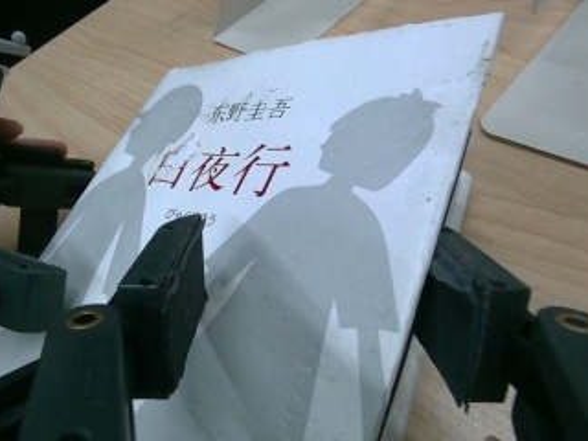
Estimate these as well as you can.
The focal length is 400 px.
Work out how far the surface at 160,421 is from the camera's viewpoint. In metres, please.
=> 0.089 metres or so.
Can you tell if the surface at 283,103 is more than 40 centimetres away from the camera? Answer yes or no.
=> no
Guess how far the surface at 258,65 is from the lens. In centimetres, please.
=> Approximately 17.9 centimetres.
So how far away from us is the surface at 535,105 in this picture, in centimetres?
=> Somewhere near 20.3 centimetres.
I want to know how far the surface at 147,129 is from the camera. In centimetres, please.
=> It's about 19.2 centimetres away.
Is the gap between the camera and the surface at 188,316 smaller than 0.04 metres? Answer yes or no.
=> no
